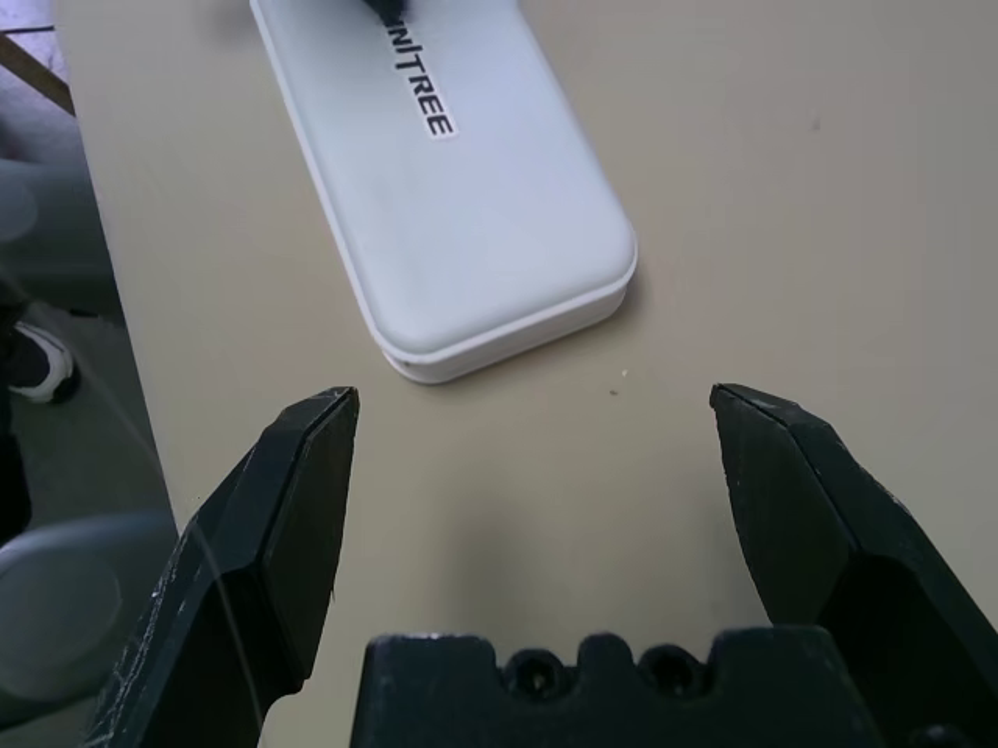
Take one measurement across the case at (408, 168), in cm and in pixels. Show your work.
Actual size ≈ 8.8 cm
Endpoints: (322, 200), (569, 109)
Apparent size = √((569 - 322)² + (200 - 109)²) = 263 px
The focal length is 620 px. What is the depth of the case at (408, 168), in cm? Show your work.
Distance = focal length × actual size / apparent size = 620 × 8.8 / 263 = 20.7 cm
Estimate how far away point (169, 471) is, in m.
0.199
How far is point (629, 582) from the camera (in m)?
0.185
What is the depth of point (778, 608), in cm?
9.4
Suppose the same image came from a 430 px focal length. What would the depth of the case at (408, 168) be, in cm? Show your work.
Distance = focal length × actual size / apparent size = 430 × 8.8 / 263 = 14.4 cm
